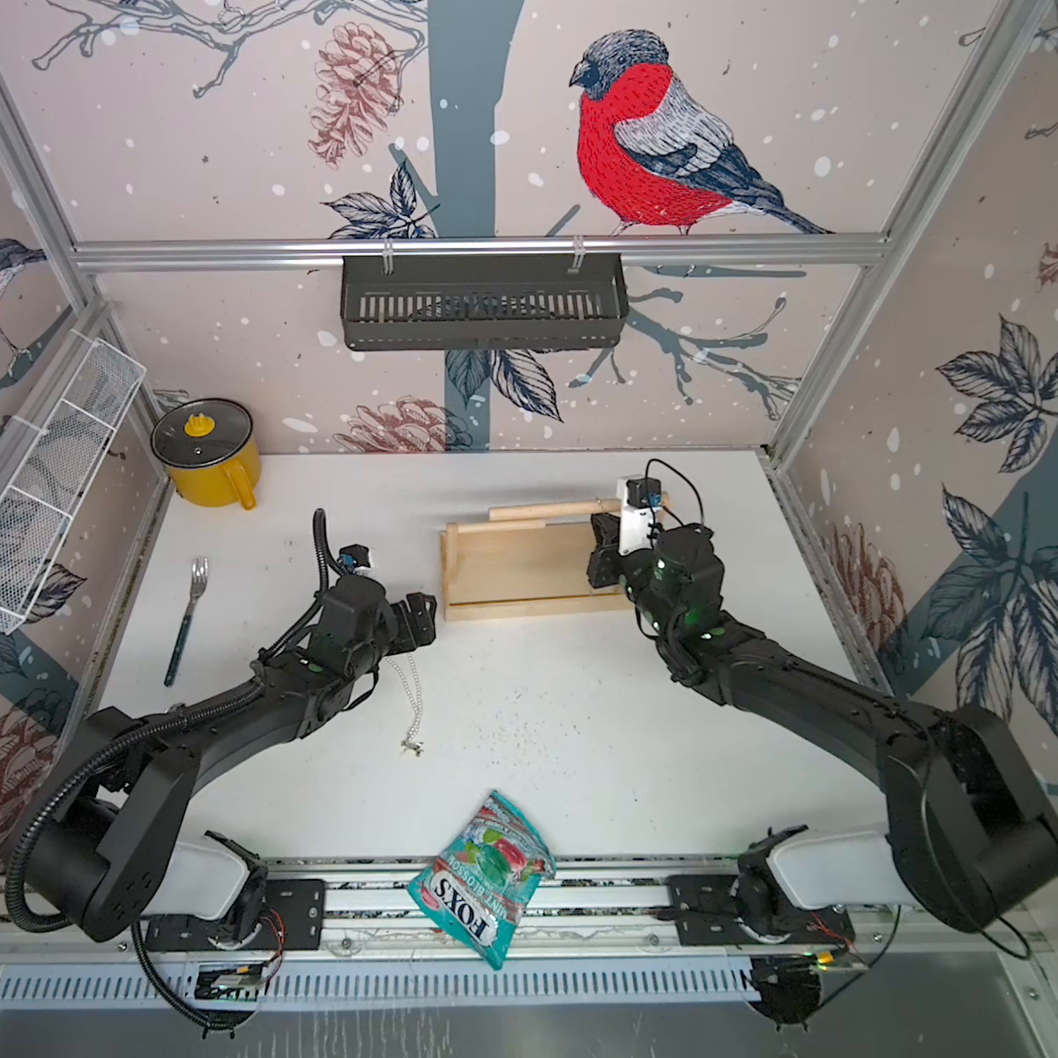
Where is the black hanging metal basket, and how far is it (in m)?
(428, 301), 1.077 m
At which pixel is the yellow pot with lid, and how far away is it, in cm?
(210, 450), 108.3 cm
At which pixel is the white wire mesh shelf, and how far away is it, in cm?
(2, 572), 80.1 cm
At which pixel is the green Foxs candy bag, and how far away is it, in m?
(479, 890), 0.727 m
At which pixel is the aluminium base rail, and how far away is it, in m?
(369, 907), 0.762 m
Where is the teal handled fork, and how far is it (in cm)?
(199, 565), 105.5 cm
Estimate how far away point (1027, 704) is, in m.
0.723
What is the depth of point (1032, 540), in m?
0.703
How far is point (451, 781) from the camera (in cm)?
85.1
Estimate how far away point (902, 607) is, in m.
0.931
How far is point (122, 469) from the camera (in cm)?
114.2
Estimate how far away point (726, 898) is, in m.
0.750
